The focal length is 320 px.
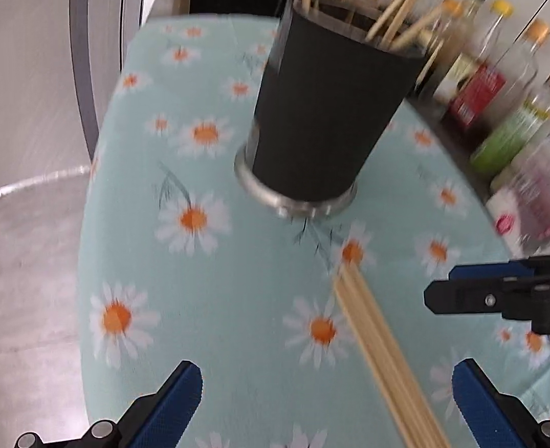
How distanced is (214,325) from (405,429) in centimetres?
15.7

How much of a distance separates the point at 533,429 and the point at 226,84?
1.390ft

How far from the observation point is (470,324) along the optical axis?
0.802 feet

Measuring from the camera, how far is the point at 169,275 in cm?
22.0

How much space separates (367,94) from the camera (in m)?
0.183

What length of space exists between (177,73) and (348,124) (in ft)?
0.939

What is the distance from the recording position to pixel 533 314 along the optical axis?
9.1 centimetres

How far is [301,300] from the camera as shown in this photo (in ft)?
0.751

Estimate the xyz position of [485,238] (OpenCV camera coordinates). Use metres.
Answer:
(0.249, 0.009, 0.317)

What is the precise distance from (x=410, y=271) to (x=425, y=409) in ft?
0.407

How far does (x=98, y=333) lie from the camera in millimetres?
185

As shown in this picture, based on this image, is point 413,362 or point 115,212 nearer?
point 413,362

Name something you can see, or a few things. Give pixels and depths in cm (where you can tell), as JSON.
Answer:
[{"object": "black holder cup", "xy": [329, 107], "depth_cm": 19.4}, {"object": "floor", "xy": [22, 266]}]

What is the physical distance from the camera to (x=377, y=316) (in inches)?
9.06

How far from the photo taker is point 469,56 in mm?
371

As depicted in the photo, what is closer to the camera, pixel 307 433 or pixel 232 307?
pixel 307 433

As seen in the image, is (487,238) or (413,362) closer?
(413,362)

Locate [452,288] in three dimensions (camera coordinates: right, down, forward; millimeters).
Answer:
(91, 31, 142)
